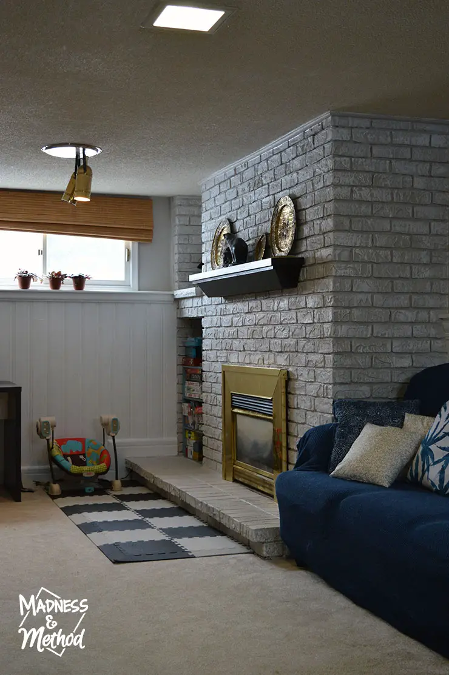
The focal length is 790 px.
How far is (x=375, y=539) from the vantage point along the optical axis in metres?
3.11

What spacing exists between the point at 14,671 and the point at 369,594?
54.9 inches

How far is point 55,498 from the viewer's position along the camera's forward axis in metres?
5.70

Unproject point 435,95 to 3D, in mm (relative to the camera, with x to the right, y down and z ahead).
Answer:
(1030, -1179, 3861)

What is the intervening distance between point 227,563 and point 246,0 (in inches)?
102

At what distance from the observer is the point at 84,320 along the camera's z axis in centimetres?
648

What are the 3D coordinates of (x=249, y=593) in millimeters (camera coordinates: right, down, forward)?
(111, 1128, 3492)

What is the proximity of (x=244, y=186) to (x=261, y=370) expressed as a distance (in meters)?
1.28

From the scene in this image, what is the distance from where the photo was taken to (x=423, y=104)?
402 cm

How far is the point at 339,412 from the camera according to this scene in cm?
402

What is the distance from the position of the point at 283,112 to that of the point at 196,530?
2.41 metres

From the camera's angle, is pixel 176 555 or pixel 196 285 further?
pixel 196 285

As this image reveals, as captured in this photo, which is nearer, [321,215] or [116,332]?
[321,215]

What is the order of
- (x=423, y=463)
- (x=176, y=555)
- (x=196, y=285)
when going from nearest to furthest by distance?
(x=423, y=463) → (x=176, y=555) → (x=196, y=285)

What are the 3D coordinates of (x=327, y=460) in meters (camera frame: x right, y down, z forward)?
(0.52, 0.62, 3.97)

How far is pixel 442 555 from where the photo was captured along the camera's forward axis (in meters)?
2.72

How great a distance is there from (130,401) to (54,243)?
1459 millimetres

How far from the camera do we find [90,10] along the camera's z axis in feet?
9.36

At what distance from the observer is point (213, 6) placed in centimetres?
283

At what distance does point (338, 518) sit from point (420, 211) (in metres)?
1.83

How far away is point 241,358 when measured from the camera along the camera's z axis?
17.6 ft

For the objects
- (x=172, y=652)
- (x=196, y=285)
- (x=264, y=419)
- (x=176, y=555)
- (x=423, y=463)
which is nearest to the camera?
(x=172, y=652)

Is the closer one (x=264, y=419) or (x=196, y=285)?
(x=264, y=419)
